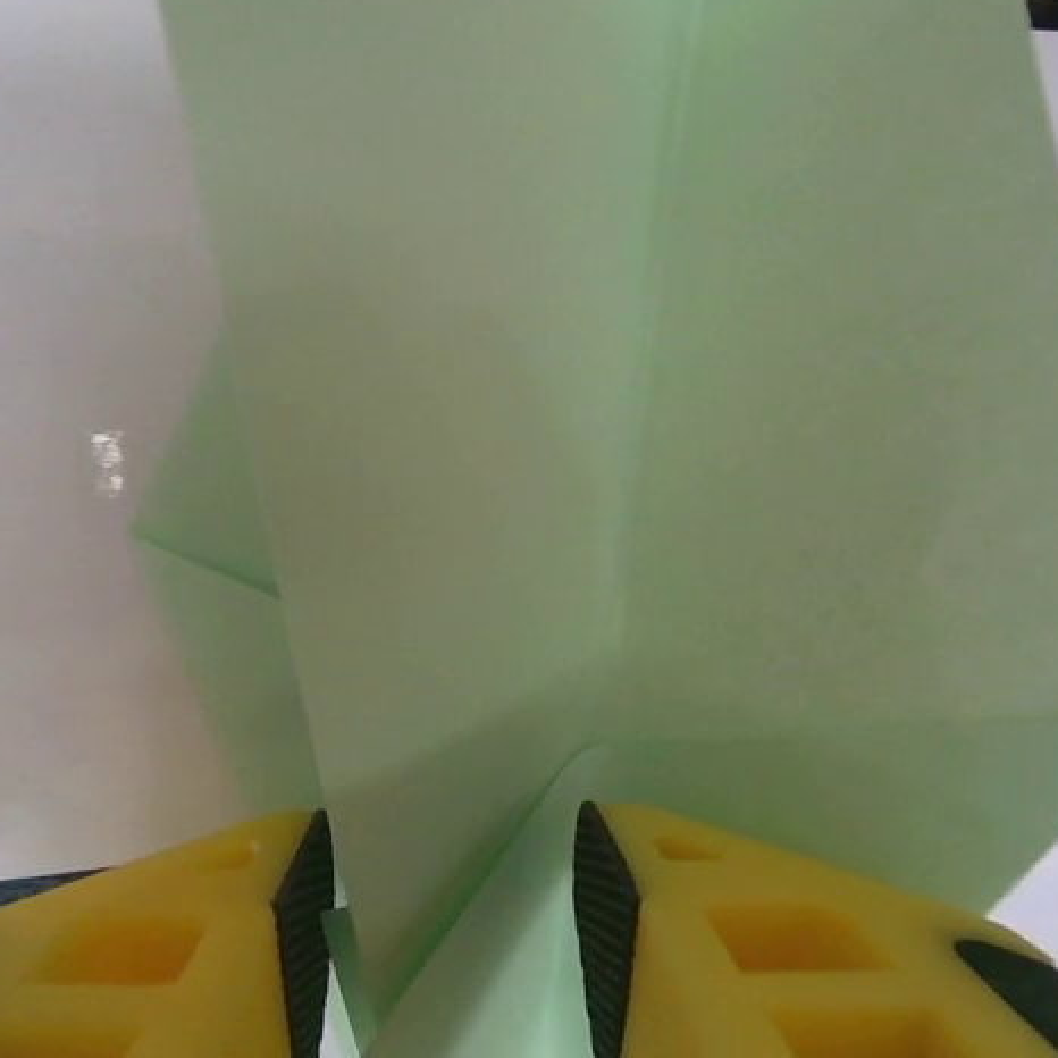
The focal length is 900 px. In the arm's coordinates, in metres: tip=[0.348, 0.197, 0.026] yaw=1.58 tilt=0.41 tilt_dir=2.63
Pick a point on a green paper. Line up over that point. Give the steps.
Green paper: pixel (670, 409)
Spot straight below the gripper: (455, 853)
Offset right in the image ≈ 0.026 m
Offset up in the image ≈ 0.045 m
Image right, in the arm's axes = (cos(yaw), sin(yaw)) = (cos(1.58), sin(1.58)) = (-0.009, 1.000)
Image up, in the arm's axes = (-sin(yaw), cos(yaw)) = (-1.000, -0.009)
Move = offset right * image right + offset up * image up = 0.026 * (-0.009, 1.000) + 0.045 * (-1.000, -0.009) = (-0.045, 0.026) m
Goal = tip + move = (0.348, 0.197) + (-0.045, 0.026) = (0.303, 0.223) m
Length of the move = sqrt((-0.045)^2 + 0.026^2) = 0.052 m
Lined up to begin with (within 0.02 m)? 0.052 >= 0.02, so no
